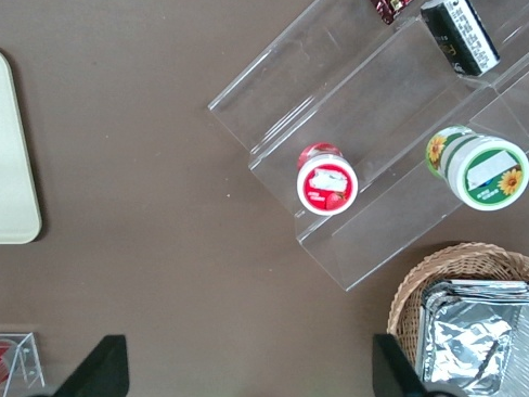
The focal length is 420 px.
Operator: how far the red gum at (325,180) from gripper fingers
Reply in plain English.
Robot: Something like 236 mm.
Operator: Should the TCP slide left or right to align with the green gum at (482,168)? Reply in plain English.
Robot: I'm going with right.
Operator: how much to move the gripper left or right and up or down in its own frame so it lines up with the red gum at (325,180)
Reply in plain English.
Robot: It's 51 mm right and 36 mm up.
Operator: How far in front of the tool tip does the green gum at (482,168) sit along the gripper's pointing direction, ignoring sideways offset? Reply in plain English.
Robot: It's 162 mm.
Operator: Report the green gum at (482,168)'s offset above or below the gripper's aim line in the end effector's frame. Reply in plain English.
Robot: Move 52 mm up.
